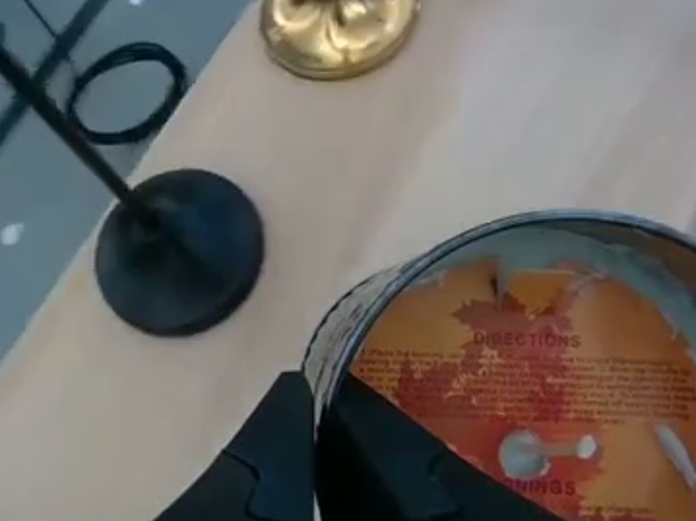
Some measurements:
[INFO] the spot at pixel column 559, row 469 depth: 12.2 centimetres
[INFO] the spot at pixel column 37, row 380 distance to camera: 22.9 centimetres
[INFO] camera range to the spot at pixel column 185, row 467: 21.2 centimetres
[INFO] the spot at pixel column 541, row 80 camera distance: 25.2 centimetres
